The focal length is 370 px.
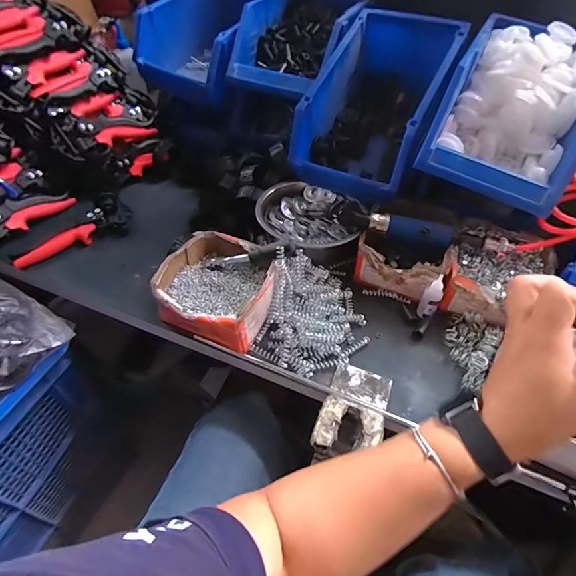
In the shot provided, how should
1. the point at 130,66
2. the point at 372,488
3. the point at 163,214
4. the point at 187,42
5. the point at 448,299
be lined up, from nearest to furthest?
the point at 372,488 → the point at 448,299 → the point at 163,214 → the point at 130,66 → the point at 187,42

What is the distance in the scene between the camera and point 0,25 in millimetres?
638

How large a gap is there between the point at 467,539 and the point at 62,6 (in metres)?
1.16

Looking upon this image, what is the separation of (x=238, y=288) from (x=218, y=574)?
37.8cm

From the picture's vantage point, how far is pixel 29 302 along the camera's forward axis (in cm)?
57.3

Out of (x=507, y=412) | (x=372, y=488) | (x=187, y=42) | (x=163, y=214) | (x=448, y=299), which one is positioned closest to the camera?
(x=507, y=412)

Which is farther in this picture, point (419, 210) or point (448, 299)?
point (419, 210)

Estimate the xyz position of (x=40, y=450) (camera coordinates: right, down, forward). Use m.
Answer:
(-0.435, 0.286, 0.658)

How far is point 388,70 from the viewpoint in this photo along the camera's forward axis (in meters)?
0.74

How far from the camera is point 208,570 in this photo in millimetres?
237

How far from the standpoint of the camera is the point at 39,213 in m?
0.69

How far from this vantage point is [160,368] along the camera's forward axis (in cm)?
85.4

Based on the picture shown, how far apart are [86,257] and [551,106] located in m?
0.77

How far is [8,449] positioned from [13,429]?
37mm

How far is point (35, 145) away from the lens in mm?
689

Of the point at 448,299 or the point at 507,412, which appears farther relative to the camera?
the point at 448,299

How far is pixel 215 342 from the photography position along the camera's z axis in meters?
0.53

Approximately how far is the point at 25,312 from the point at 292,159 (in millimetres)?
491

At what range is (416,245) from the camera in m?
0.61

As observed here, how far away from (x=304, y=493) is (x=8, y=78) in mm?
805

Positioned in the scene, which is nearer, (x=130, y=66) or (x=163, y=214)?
(x=163, y=214)

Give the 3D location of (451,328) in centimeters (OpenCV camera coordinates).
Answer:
(23.9, 6.0, 54.9)

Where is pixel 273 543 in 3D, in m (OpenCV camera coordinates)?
(-0.012, 0.205, 0.302)
